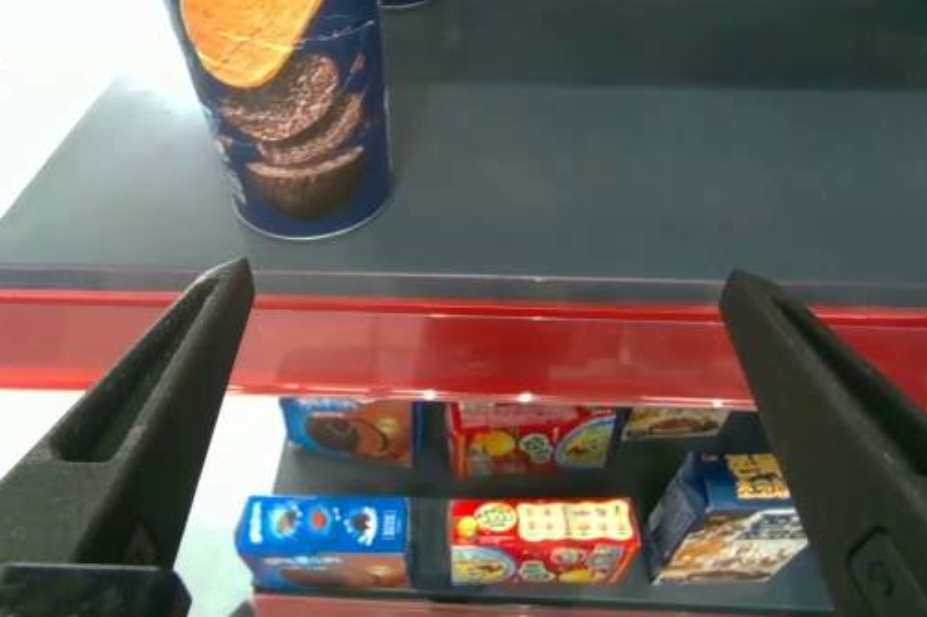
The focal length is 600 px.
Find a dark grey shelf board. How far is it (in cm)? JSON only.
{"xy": [662, 135], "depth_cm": 27.1}
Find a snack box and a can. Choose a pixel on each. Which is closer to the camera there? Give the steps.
Snack box: pixel (535, 542), depth ≈ 46.3 cm
Can: pixel (281, 45), depth ≈ 17.9 cm
Comparison: 17.9 < 46.3
Closer to the camera: can
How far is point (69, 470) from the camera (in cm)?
7.7
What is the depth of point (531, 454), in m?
0.557
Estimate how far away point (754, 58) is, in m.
0.317
